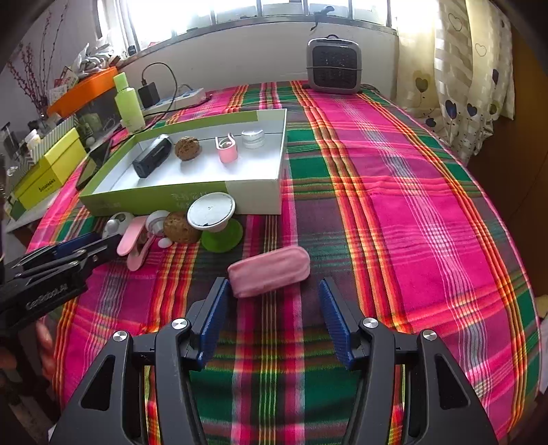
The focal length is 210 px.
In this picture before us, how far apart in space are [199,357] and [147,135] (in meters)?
0.321

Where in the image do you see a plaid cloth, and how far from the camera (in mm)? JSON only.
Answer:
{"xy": [394, 205], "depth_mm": 162}

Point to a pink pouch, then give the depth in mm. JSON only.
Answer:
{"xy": [271, 270], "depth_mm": 117}

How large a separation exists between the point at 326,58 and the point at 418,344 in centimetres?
47.7

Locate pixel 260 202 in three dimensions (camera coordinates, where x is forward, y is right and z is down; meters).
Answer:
(0.156, -0.009, -0.020)

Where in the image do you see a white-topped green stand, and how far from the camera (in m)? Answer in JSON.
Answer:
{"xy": [214, 219], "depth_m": 0.130}

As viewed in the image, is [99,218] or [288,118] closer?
[99,218]

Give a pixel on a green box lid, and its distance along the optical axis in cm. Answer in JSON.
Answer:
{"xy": [253, 199], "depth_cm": 15.4}

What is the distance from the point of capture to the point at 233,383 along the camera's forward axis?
0.094 m

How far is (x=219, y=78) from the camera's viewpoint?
1.726ft

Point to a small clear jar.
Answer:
(252, 138)

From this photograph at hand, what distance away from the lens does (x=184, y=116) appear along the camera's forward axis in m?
0.356

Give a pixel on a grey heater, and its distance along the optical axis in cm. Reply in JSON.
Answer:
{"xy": [334, 65], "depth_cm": 32.4}

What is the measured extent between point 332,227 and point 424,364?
11.9 centimetres

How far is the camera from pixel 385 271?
0.127m

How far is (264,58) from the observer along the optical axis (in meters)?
0.485

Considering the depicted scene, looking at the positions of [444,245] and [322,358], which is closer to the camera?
[322,358]

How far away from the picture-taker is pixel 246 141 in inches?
8.98

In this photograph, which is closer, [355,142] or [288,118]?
[355,142]

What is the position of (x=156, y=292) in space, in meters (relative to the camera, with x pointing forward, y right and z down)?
(0.133, -0.085, 0.046)

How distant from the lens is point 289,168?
205mm

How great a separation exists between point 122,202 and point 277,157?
0.550 feet

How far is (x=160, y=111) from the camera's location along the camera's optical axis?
16.42 inches
